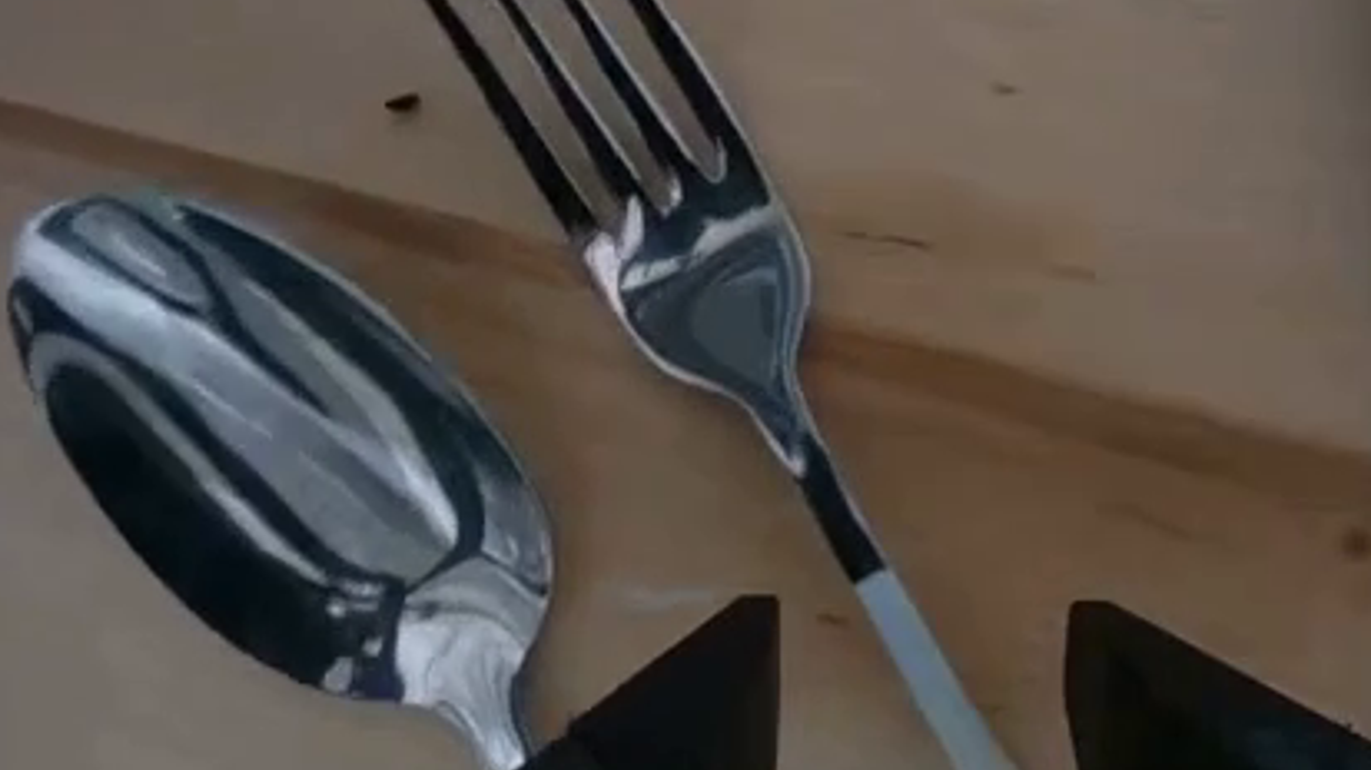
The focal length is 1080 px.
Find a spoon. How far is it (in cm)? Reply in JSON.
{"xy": [293, 462], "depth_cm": 10.6}
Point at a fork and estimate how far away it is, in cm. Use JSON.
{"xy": [685, 237], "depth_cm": 11.1}
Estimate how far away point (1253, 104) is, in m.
0.107
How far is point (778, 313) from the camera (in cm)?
11.1
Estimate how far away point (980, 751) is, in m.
0.120
